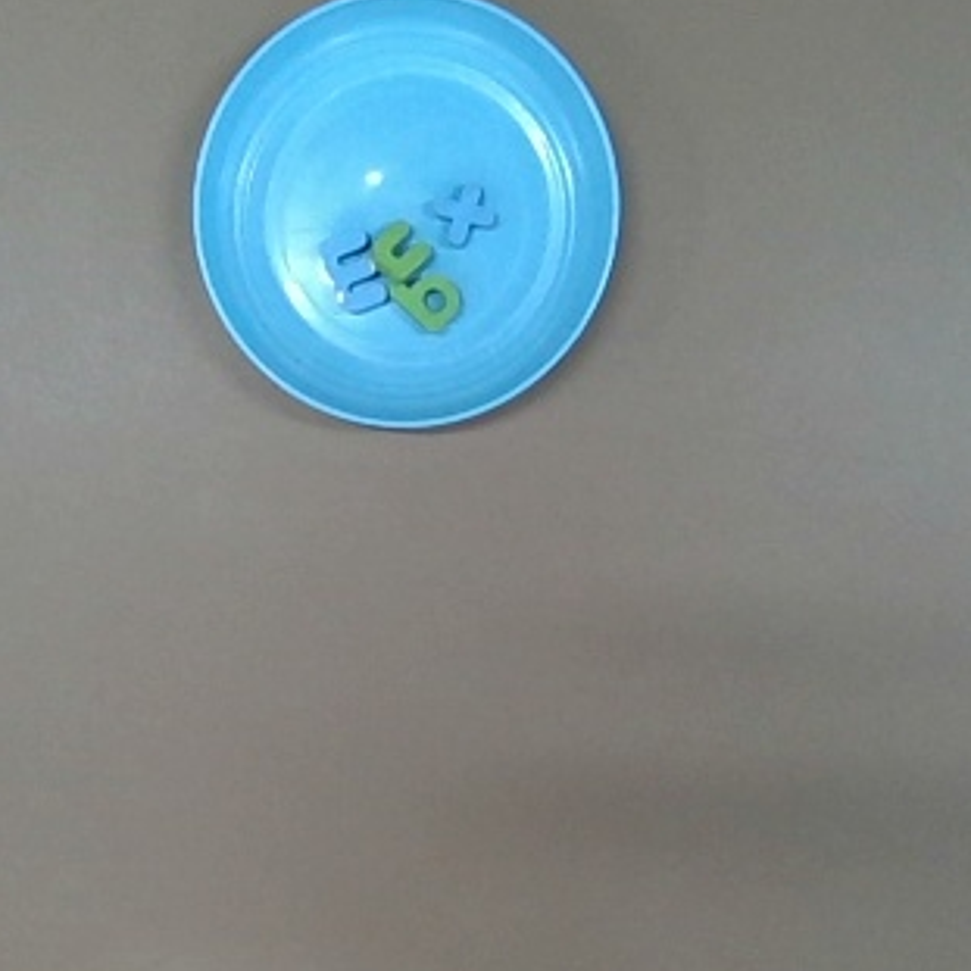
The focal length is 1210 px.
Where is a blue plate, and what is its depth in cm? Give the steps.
Location: (404, 185)
Opposite edges: (195, 207), (619, 207)
Span in the image = 619 − 195 = 424 px
True span ≈ 19.9 cm
Distance from the camera = focal length × true span ÷ span in the image = 1210 × 19.9 ÷ 424 = 56.8 cm
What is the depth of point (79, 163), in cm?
58.8
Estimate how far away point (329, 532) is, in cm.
61.3
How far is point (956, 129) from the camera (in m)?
0.577
